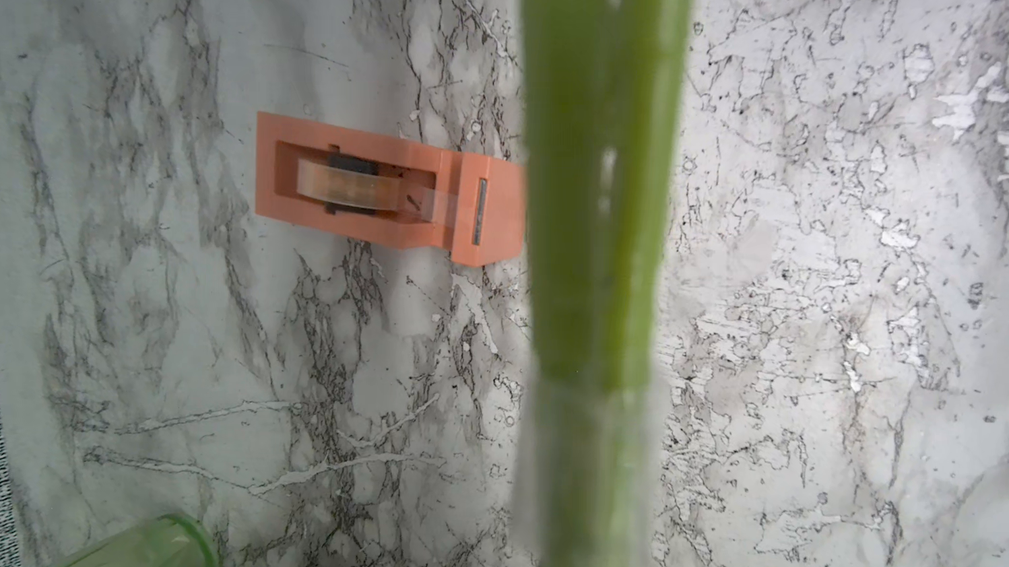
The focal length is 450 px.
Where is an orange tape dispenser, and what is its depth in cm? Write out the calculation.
Position in the image: (400, 194)
Opposite edges: (377, 243), (398, 139)
Size in the image = √((398 − 377)² + (243 − 139)²) = 106 px
True size ≈ 4.2 cm
Distance = focal length × true size ÷ size in the image = 450 × 4.2 ÷ 106 = 17.8 cm
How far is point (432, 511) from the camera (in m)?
0.279
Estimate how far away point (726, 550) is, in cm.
24.4
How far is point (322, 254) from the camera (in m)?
0.264
